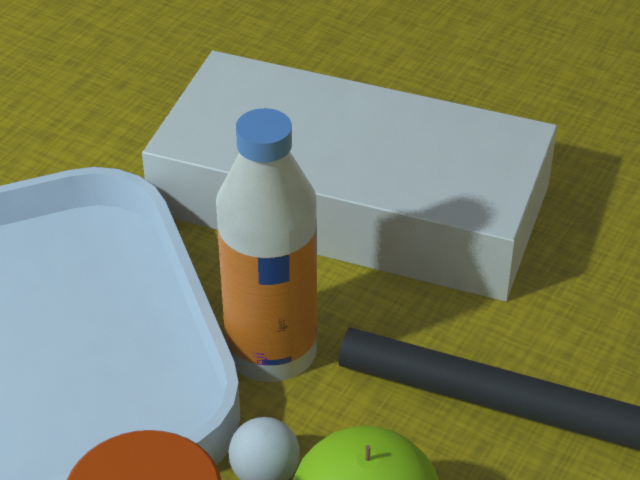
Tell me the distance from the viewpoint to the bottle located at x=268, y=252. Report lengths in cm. Approx. 79 cm
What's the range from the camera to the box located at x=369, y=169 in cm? Approx. 93 cm
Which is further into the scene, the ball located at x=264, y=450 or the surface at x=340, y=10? The surface at x=340, y=10
